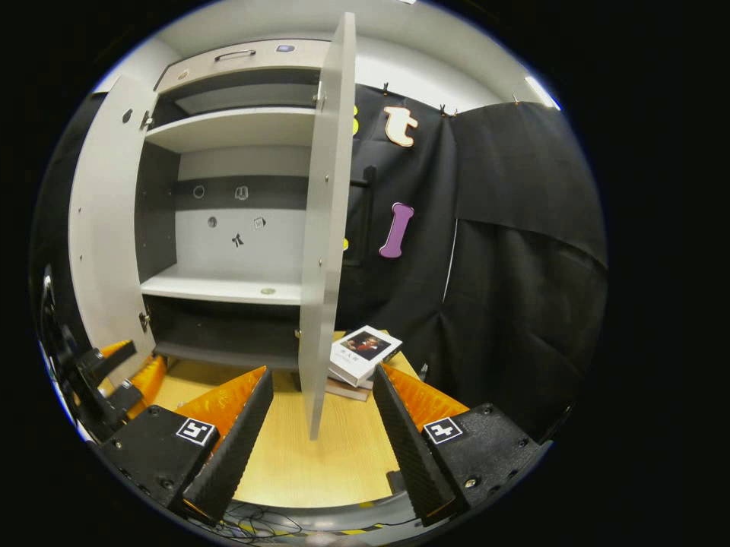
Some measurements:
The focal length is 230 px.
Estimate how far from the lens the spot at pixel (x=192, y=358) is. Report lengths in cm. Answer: 38.5
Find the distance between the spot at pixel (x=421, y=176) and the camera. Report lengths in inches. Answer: 40.9
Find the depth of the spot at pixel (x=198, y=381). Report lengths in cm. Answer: 44.7
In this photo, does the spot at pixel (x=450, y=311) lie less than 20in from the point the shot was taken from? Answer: no
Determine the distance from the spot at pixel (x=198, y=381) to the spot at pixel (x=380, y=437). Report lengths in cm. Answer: 53.3
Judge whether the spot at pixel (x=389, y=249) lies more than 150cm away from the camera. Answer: no
